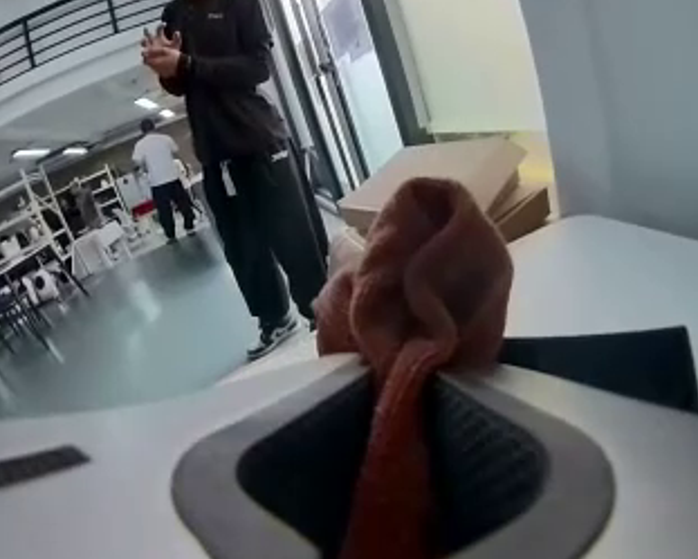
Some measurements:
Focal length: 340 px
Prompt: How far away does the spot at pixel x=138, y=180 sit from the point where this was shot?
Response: around 4453 mm

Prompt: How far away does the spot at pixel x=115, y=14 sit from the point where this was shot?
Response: around 3025 mm

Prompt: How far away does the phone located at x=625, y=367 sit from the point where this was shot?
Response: around 101 mm

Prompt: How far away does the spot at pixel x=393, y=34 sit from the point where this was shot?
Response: around 1019 mm

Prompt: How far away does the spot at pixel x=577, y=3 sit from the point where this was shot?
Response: around 232 mm

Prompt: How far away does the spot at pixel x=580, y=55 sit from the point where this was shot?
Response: around 268 mm

